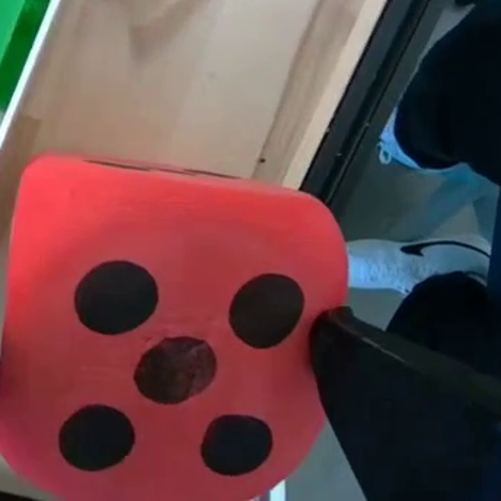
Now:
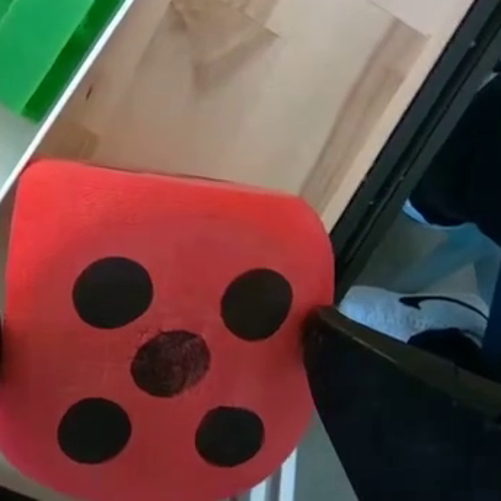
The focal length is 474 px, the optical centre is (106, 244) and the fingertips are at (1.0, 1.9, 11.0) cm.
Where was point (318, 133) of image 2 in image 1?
[272, 89]
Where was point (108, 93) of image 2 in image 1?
[49, 74]
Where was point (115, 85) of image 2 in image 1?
[55, 63]
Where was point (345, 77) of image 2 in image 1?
[294, 27]
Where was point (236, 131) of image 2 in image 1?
[185, 97]
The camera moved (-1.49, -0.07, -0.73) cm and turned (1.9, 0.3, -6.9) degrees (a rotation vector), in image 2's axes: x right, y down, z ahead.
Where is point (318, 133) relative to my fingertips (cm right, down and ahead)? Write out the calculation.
Match in image 1: (272, 89)
Lens distortion: small
Corrected for the turn = (272, 89) rotated by (-1.9, -0.3, 6.9) degrees = (284, 127)
Parallax in x = 284 − 318 = -34 px
Pixels from centre = 284 − 106 = 178 px
Depth = (focal length × move right − pixels from centre × move ahead) / parallax = (474 × (-1.49) − 178 × (-0.73)) / (-34) = (-706.26 − (-129.94)) / (-34) = -576.32 / (-34) = 17.0 cm
Right of the camera = (x − centre x) × depth / focal length = (318 − 106) × 17.0 / 474 = 7.6 cm
Down from the camera = (y − centre y) × depth / focal length = (133 − 244) × 17.0 / 474 = -4.0 cm
From the fingertips = (right, down, depth) − fingertips = (7.6, -4.0, 17.0) − (1.0, 1.9, 11.0) = (6.6, -5.9, 6.0) cm
If I closed now, would that point be between the fingertips? no
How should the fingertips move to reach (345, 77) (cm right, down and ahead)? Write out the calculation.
Match in image 1: (294, 27)
Lens distortion: small
Corrected for the turn = (294, 27) rotated by (-1.9, -0.3, 6.9) degrees = (312, 70)
Parallax in x = 312 − 345 = -33 px
Pixels from centre = 312 − 106 = 206 px
Depth = (focal length × move right − pixels from centre × move ahead) / parallax = (474 × (-1.49) − 206 × (-0.73)) / (-33) = (-706.26 − (-150.38)) / (-33) = -555.88 / (-33) = 16.8 cm
Right of the camera ≈ 8.6 cm
Down from the camera ≈ -6.0 cm
From the fingertips = (right, down, depth) − fingertips = (8.6, -6.0, 16.8) − (1.0, 1.9, 11.0) = (7.6, -7.9, 5.8) cm
If I closed now, would that point be between the fingertips? no
